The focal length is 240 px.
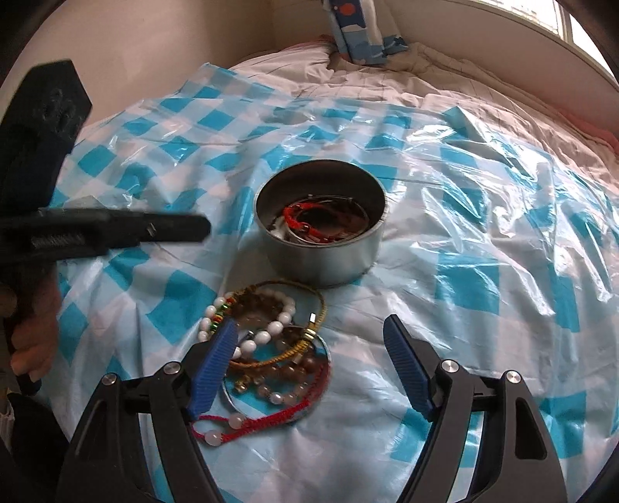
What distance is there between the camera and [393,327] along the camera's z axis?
101 mm

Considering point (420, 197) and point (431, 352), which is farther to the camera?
point (420, 197)

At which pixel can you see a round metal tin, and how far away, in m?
(329, 266), 0.155 m

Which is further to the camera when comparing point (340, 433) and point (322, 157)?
point (322, 157)

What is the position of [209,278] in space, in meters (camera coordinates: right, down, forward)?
(-0.082, 0.015, 0.181)

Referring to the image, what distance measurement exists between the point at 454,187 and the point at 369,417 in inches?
9.56

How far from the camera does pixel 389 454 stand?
9.3cm

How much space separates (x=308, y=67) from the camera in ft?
1.763

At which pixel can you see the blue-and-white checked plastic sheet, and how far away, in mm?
(483, 279), 148 mm

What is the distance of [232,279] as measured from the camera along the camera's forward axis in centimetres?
18.0

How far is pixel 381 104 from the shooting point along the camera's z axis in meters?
0.418

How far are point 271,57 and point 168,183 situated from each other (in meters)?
0.550

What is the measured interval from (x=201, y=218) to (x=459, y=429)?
0.163m

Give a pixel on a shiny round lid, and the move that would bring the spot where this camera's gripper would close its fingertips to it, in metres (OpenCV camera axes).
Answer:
[324, 380], offset (0.007, 0.033, -0.004)

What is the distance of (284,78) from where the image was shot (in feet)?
1.700

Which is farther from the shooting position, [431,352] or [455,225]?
[455,225]

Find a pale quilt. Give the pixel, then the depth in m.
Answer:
(444, 77), 0.546 m

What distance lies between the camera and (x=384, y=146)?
0.301 m

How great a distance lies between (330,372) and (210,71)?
2.212 ft

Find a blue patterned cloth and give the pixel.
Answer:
(359, 35)

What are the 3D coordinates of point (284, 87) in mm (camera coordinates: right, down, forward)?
(-70, -457, 509)

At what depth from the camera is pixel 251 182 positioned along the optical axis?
0.775 feet
